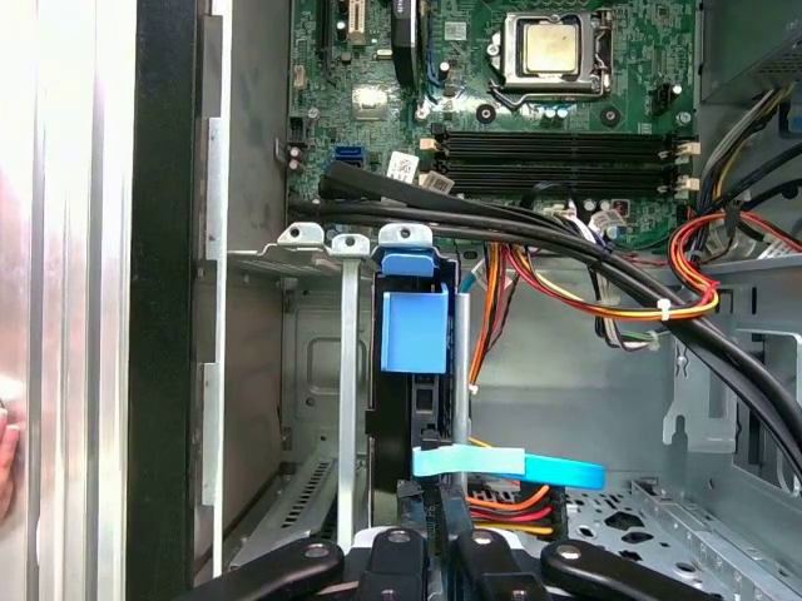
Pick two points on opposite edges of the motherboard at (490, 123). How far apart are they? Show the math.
Actual size ≈ 24.2 cm
Endpoints: (290, 123), (693, 123)
Size in the image = 693 - 290 = 403 px
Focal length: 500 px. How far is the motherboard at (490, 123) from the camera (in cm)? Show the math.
Depth = focal length * actual size / size in the image = 500 * 24.2 / 403 = 30.0 cm
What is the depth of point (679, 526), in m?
0.243
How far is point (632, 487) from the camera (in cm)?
30.3
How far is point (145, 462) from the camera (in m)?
0.146
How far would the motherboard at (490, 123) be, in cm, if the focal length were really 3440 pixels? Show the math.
Depth = focal length * actual size / size in the image = 3440 * 24.2 / 403 = 206.6 cm
